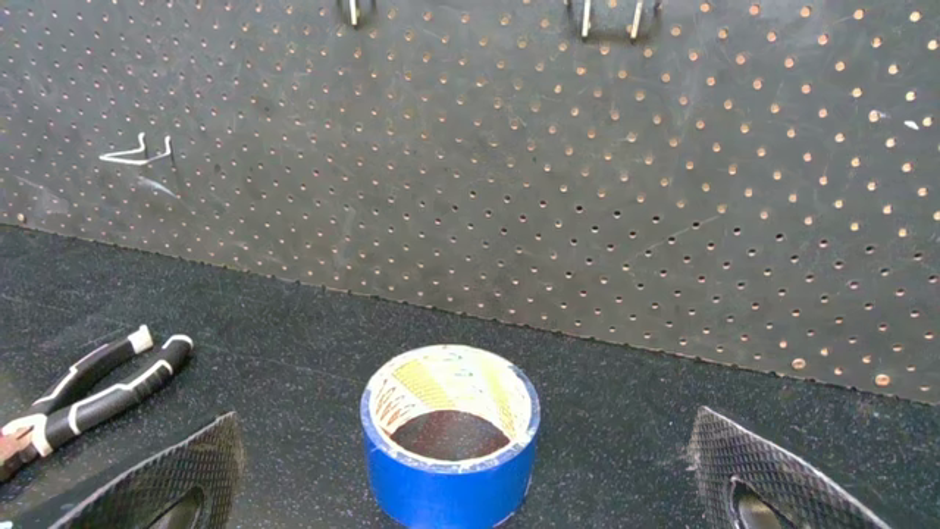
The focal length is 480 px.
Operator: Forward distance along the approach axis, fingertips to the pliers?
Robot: 12.8 centimeters
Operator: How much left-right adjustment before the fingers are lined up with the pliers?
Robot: 24.1 centimeters left
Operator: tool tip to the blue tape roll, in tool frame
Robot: 1.7 centimeters left, then 12.4 centimeters down, then 7.4 centimeters forward
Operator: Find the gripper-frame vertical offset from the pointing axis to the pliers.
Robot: 13.5 centimeters down
